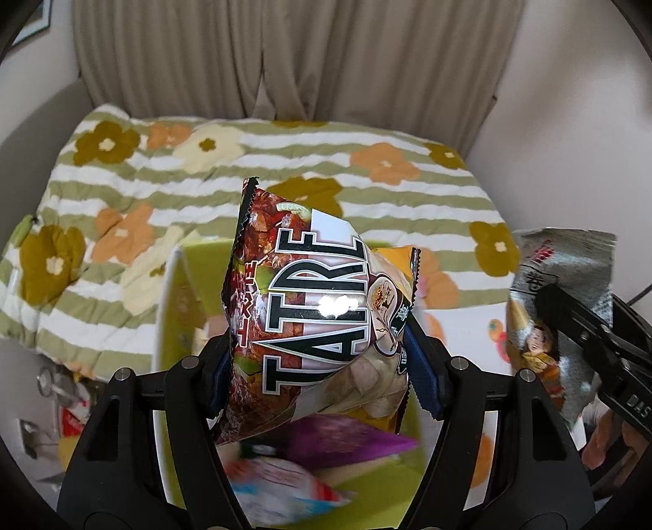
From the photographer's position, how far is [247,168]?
804 millimetres

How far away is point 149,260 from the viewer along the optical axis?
0.539 metres

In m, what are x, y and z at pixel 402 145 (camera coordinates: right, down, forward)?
(0.348, -0.477, 1.032)

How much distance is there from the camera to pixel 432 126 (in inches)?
47.31

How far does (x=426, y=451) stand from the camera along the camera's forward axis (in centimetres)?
17.8

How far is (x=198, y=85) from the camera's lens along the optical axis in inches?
35.73

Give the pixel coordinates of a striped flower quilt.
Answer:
(261, 175)

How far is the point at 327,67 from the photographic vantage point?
920 mm

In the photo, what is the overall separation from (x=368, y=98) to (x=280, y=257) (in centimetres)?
123.4

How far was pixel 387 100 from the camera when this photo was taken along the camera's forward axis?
3.533ft

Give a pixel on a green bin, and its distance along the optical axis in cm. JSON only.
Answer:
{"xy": [179, 261], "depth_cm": 23.2}

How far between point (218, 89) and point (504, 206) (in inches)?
59.07

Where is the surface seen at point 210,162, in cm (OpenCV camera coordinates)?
(-39.8, -30.7, 76.9)

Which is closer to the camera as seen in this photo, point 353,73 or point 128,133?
point 128,133

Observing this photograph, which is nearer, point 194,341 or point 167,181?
point 194,341

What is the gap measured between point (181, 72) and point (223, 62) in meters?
0.240

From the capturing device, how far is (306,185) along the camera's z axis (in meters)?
0.777

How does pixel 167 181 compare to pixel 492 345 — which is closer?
pixel 492 345

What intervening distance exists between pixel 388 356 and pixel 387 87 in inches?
49.98
